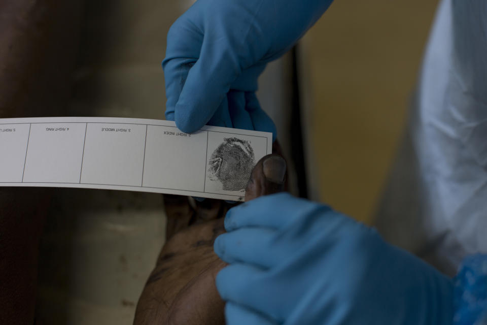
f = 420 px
Estimate the fingerprint card at 232,161's real width, not how big it looks in the image. Answer: Around 0.040 m.
